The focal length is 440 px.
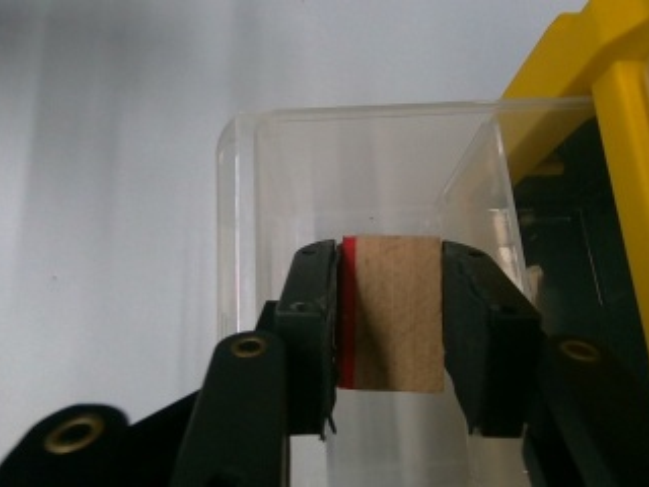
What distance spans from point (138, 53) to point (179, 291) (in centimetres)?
13.7

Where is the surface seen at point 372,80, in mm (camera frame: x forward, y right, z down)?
(245, 27, -91)

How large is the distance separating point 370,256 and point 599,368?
40 millimetres

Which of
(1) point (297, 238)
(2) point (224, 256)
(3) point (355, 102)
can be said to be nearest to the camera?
(2) point (224, 256)

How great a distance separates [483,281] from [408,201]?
0.11 m

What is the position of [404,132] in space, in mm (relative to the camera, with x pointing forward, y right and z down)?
(131, 24, -33)

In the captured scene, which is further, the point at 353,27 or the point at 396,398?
the point at 353,27

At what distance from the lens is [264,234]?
11.6 cm

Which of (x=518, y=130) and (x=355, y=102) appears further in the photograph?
(x=355, y=102)

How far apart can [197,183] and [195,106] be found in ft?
0.15

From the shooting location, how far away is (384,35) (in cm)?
25.4

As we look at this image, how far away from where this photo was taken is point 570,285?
184 millimetres

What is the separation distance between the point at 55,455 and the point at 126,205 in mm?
189

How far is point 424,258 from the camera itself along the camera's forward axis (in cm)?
8.2

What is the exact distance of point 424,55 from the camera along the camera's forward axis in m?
0.25

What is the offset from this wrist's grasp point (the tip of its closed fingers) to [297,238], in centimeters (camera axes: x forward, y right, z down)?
(10.4, -2.7, -0.9)

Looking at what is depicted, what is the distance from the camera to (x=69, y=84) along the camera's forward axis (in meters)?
0.24

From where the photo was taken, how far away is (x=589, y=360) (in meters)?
0.06

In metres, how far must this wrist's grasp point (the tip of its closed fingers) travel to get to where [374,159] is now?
0.05

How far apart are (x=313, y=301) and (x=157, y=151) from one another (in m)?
0.19

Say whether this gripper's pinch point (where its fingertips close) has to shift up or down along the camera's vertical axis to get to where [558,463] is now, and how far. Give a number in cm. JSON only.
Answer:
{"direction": "down", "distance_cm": 2.4}

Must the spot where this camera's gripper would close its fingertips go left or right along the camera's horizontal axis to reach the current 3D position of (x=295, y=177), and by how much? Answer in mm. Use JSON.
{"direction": "left", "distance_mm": 24}

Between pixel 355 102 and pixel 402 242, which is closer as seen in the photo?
pixel 402 242

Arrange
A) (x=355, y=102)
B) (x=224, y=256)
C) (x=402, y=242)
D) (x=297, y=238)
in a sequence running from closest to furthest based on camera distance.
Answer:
(x=402, y=242)
(x=224, y=256)
(x=297, y=238)
(x=355, y=102)

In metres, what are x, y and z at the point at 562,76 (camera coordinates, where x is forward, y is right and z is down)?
(0.119, 0.067, -0.047)

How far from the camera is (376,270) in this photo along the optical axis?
3.22 inches

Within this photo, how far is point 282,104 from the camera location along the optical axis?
24.0 centimetres
